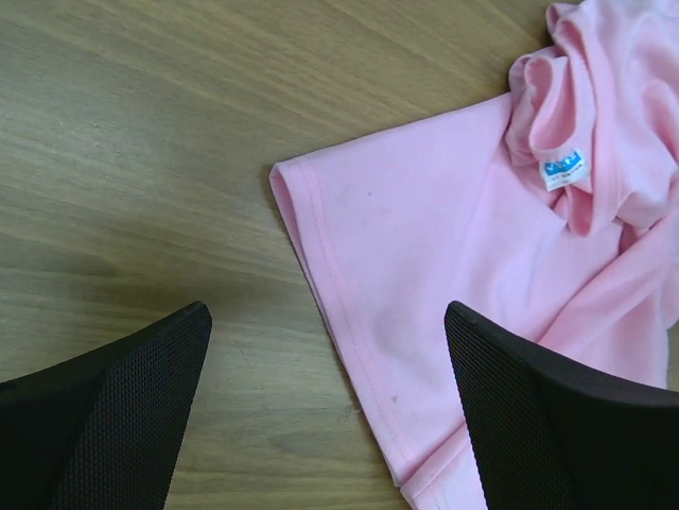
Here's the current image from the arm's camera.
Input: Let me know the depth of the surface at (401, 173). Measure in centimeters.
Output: Depth: 22.6 cm.
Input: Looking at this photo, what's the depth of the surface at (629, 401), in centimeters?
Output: The depth is 6.2 cm.
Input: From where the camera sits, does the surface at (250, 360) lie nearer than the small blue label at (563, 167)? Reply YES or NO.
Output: YES
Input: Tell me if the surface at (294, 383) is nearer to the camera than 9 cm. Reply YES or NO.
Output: NO
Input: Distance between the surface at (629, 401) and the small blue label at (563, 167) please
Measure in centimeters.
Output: About 21.2 cm apart.
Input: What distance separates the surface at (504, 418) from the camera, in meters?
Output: I'd estimate 0.096 m.
